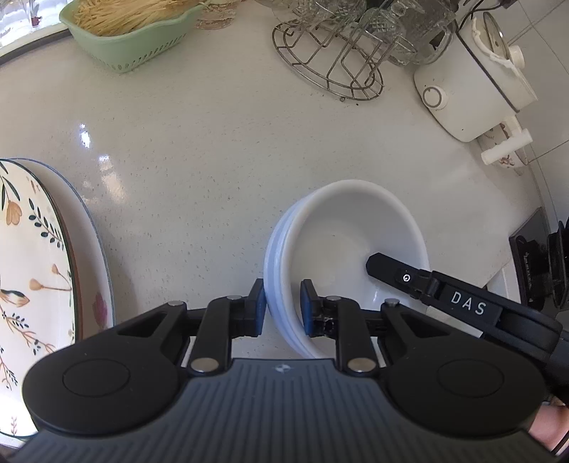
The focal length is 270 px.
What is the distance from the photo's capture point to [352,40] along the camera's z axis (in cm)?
32.6

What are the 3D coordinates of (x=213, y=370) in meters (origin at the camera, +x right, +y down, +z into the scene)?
(-0.018, 0.036, 0.057)

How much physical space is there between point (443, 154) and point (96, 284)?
43.8cm

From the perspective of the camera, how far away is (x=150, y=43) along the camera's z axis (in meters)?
0.18

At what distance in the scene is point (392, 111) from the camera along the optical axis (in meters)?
0.32

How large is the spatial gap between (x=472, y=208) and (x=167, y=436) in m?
0.44

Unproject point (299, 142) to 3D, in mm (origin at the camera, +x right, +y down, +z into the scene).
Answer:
(15, -76, 245)

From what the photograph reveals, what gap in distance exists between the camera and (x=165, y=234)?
0.581 feet

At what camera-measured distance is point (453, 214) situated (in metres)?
0.31

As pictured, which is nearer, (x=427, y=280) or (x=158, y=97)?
(x=427, y=280)

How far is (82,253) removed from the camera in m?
0.12

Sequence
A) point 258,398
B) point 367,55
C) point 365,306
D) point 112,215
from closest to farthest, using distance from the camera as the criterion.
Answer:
point 258,398 → point 112,215 → point 365,306 → point 367,55

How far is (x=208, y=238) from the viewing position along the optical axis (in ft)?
0.62

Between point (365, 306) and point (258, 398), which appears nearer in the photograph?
point (258, 398)

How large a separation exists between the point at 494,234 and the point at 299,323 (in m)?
0.42

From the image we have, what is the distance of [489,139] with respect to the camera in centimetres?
38.9

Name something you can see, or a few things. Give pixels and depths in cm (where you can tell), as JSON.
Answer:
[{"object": "wire glass rack", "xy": [330, 67]}, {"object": "white cooker", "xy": [473, 93], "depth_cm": 28.8}]

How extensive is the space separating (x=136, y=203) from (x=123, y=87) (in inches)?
4.85
